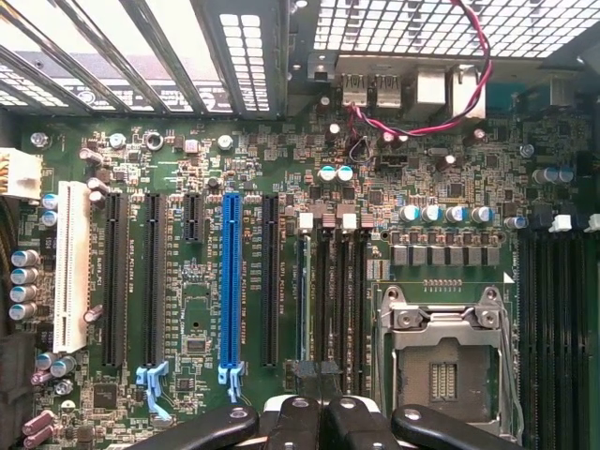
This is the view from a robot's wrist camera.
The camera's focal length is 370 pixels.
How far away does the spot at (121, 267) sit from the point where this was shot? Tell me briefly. 7.7 inches.
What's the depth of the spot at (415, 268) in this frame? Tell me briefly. Maybe 8.1 inches.
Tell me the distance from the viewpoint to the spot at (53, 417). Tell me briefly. Its depth is about 7.7 inches.
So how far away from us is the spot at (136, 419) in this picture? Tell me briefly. It's roughly 7.8 inches from the lens.
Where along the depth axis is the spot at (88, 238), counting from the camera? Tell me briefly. About 7.8 inches.
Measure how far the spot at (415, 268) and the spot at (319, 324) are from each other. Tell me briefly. It's about 2.5 inches.
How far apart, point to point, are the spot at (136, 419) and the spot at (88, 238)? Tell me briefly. Roughly 4.0 inches in a straight line.
